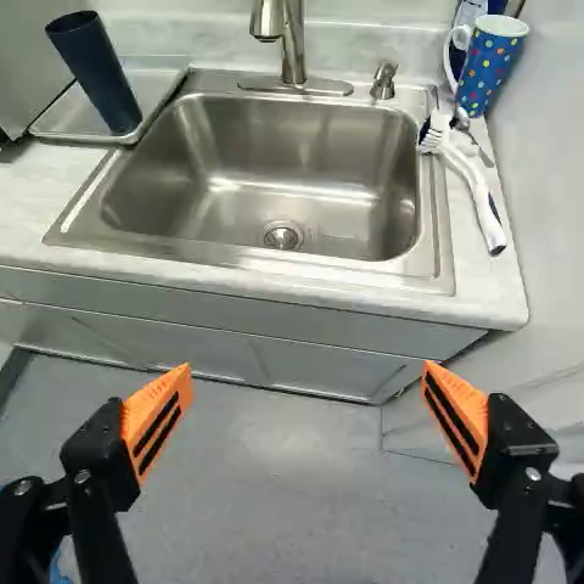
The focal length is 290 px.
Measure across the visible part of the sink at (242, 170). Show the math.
True size: about 61.6 cm
Endpoints: (108, 156), (443, 191)
Apparent size = sqrt((443 - 108)^2 + (191 - 156)^2) = 337 px
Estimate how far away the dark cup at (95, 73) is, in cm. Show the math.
True size: about 7.7 cm
Endpoints: (79, 82), (119, 62)
Apparent size = sqrt((119 - 79)^2 + (82 - 62)^2) = 45 px
Distance from the camera = focal length * true size / apparent size = 290 * 7.7 / 45 = 49.6 cm
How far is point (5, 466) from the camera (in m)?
1.05
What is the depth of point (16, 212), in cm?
48.6
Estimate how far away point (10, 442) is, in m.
1.09
